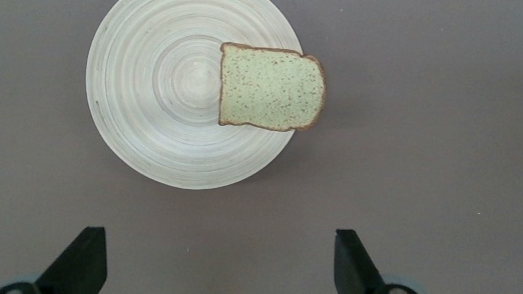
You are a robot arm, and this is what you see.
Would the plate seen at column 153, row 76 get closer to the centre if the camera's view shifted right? no
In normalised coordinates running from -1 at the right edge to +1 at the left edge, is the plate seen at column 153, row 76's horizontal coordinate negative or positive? positive
